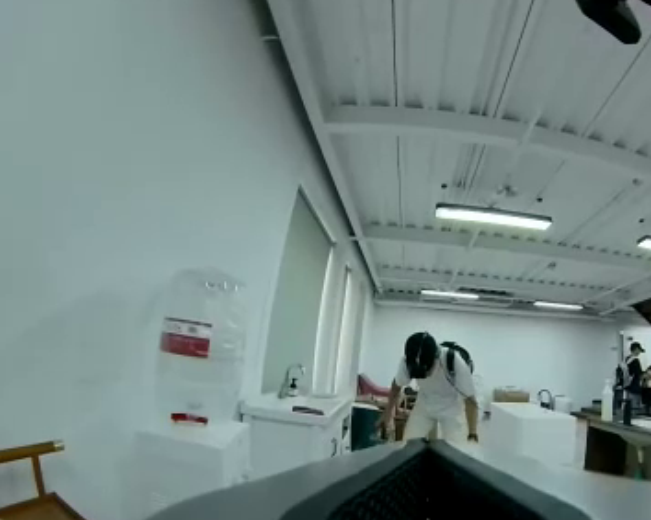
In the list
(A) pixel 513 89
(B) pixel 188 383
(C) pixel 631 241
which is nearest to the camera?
(B) pixel 188 383

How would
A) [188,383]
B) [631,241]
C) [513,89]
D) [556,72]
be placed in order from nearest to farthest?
[188,383], [556,72], [513,89], [631,241]

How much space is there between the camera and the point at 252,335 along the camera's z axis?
5.636 ft

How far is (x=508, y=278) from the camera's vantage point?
4.264 meters

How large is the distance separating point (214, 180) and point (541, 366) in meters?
5.462

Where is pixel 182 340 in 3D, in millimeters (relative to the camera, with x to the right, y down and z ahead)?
(-431, 222, 816)

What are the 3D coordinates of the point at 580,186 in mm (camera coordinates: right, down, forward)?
(2439, -865, 1991)

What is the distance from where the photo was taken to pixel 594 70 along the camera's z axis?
109.3 cm

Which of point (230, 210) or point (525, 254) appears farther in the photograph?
point (525, 254)

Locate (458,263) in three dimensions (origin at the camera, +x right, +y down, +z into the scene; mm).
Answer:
(2235, 21, 4357)

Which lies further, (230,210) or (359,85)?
(359,85)

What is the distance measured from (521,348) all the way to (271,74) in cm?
529.3

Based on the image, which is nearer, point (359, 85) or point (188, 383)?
point (188, 383)

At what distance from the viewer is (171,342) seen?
0.818 m

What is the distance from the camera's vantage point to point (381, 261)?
198.52 inches

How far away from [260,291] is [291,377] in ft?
2.482

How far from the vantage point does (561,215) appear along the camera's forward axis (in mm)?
2501

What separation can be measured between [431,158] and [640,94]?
1830 millimetres

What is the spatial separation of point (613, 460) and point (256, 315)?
9.607 feet

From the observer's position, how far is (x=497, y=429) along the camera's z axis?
2.911 m

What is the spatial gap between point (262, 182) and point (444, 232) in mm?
2705

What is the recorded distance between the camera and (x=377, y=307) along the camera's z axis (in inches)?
205.87

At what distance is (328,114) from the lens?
7.038 feet
